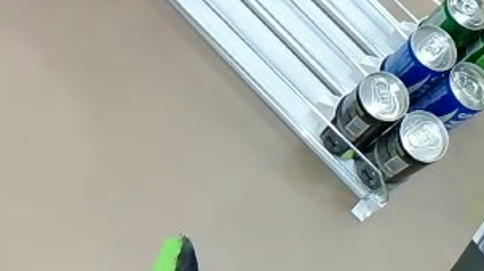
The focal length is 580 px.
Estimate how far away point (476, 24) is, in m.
0.60
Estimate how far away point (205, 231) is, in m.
0.56
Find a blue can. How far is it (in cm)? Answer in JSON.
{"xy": [428, 53], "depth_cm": 56.1}
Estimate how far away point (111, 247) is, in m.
0.52
